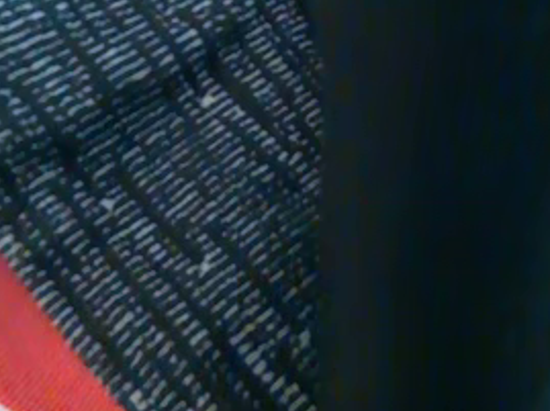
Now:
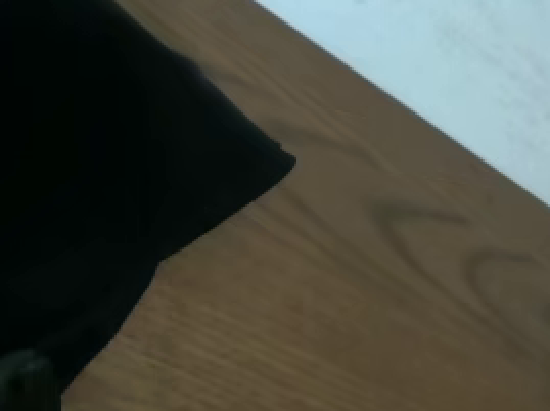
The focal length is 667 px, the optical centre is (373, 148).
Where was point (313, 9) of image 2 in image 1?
out of view
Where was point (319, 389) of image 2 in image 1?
out of view
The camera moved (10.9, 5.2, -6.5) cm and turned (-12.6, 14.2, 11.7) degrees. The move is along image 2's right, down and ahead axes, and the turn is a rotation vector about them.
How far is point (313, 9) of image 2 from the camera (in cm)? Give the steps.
In image 1: out of view, so can't triangulate
Depth ≈ 47.3 cm
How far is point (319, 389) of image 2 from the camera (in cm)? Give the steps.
In image 1: out of view, so can't triangulate
Depth ≈ 39.6 cm
